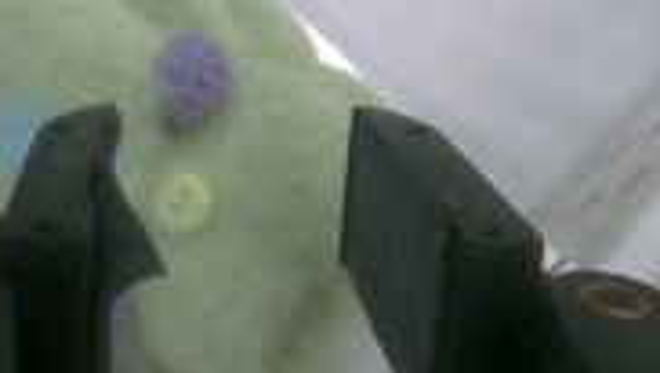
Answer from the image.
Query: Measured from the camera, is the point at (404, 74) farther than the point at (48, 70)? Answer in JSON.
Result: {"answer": true}
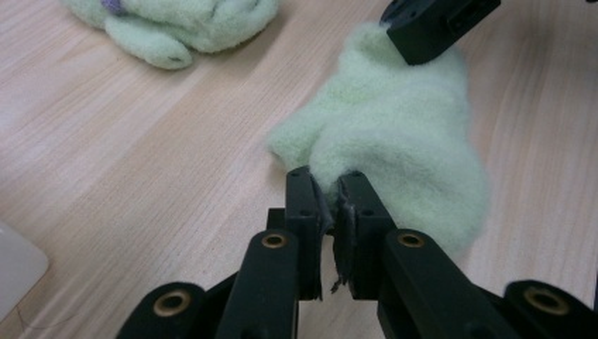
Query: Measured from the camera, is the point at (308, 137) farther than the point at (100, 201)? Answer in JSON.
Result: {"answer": false}
